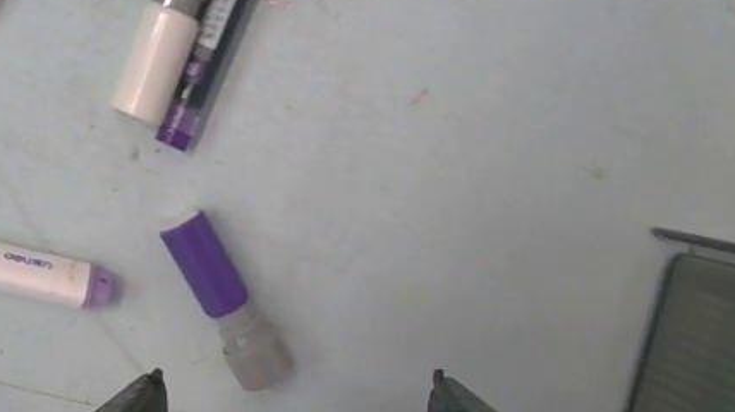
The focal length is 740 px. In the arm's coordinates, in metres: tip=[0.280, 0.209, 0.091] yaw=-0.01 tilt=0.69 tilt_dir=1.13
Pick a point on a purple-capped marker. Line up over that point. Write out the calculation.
Purple-capped marker: pixel (258, 356)
Going straight down, the gripper lands at: (215, 299)
Error right in the picture ≈ 0.012 m
Error up in the picture ≈ -0.019 m
Picture right, in the arm's axes = (cos(yaw), sin(yaw)) = (cos(-0.01), sin(-0.01)) = (1.000, -0.010)
Picture up, in the arm's axes = (-sin(yaw), cos(yaw)) = (0.010, 1.000)
Move = error right × picture right + error up × picture up = 0.012 × (1.000, -0.010) + (-0.019) × (0.010, 1.000) = (0.012, -0.019) m
New position = tip + move = (0.280, 0.209) + (0.012, -0.019) = (0.292, 0.190) m
Distance to move = √(0.012² + (-0.019)²) = 0.022 m
Lined up to begin with (within 0.02 m)? 0.022 ≥ 0.02, so no
